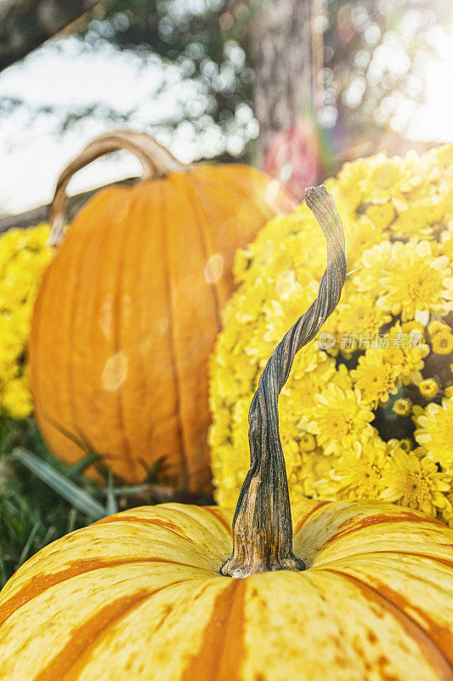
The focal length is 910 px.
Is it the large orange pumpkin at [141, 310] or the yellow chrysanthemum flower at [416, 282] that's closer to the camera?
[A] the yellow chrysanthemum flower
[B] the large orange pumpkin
[A] the yellow chrysanthemum flower
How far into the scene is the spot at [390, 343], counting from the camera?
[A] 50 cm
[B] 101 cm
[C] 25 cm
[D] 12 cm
[A] 50 cm
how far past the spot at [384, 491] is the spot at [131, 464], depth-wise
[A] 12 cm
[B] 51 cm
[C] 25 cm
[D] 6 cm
[C] 25 cm
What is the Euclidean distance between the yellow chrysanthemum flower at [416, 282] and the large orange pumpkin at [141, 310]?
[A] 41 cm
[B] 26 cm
[B] 26 cm
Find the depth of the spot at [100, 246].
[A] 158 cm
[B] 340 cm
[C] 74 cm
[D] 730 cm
[C] 74 cm
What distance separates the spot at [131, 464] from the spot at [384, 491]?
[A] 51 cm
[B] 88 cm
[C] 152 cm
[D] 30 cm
[D] 30 cm
